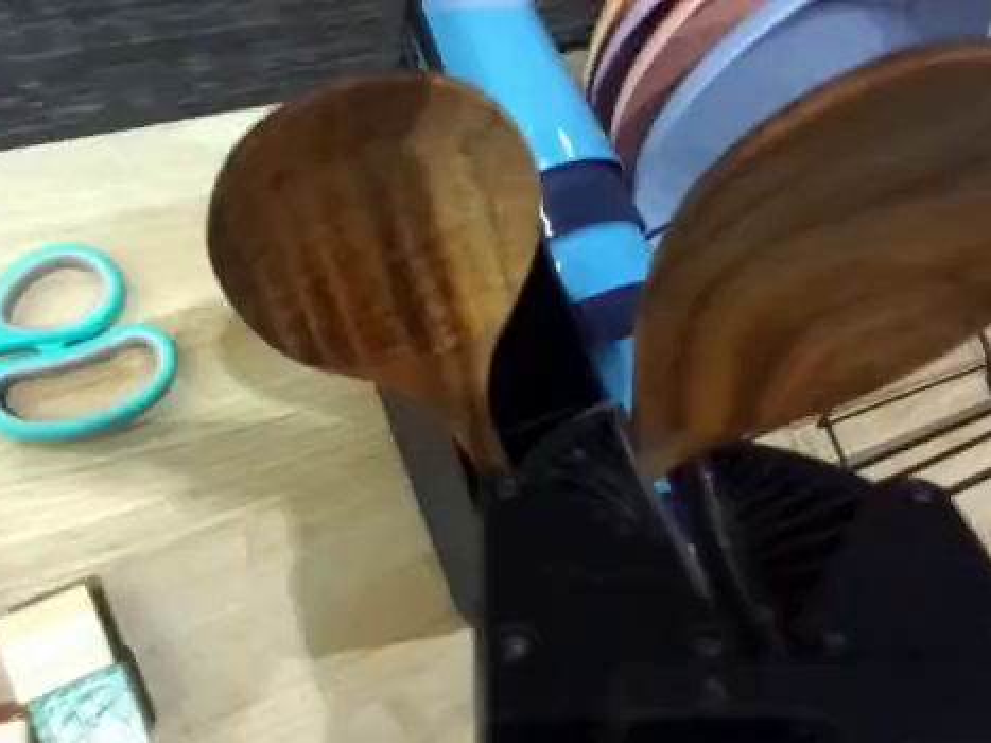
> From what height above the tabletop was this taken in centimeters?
Approx. 33.9 centimetres.
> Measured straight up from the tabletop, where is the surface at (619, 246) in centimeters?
Approx. 9.4 centimetres.
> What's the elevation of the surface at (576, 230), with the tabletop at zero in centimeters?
Approx. 9.3 centimetres.
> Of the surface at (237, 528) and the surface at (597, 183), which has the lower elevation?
The surface at (237, 528).
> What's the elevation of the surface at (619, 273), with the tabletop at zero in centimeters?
Approx. 9.5 centimetres.
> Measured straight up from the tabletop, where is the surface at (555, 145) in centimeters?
Approx. 9.4 centimetres.
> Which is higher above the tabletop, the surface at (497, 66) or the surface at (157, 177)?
The surface at (497, 66).
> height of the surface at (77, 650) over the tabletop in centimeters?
Approx. 3.1 centimetres.
